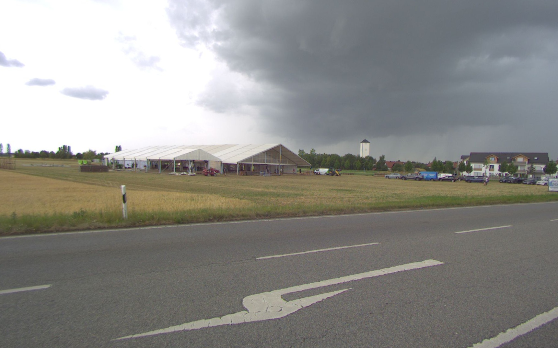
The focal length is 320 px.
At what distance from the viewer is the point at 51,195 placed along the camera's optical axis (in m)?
14.4

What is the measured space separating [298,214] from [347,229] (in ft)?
9.21

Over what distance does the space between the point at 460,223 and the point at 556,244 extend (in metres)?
2.75

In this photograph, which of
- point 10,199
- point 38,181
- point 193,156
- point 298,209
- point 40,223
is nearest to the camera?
point 40,223

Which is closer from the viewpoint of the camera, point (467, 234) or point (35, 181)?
point (467, 234)

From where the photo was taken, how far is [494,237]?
24.9 ft

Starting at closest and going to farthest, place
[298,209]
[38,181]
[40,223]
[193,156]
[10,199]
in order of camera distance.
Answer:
[40,223], [298,209], [10,199], [38,181], [193,156]

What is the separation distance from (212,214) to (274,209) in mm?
2303

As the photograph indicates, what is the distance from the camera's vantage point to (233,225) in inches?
338

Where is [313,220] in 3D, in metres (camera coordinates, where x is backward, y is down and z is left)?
(-9.72, 1.36, -1.05)

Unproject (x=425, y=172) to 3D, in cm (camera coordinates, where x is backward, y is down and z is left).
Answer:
(-7915, -27, -3628)

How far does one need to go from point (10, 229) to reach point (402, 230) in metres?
9.25

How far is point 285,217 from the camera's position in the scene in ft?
33.2

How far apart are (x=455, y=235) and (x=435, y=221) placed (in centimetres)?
210

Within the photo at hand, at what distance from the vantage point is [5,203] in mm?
11893

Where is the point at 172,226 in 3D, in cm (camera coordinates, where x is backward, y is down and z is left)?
(-813, 129, 273)

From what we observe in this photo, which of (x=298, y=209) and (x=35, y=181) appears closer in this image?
(x=298, y=209)

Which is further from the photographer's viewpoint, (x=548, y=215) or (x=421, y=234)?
(x=548, y=215)

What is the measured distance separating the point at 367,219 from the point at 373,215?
1035 millimetres

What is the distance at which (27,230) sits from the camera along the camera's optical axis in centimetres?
717

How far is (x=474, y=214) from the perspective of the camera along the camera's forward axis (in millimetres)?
11919

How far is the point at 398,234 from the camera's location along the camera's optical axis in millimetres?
7827

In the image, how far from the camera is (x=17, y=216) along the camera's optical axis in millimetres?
8569
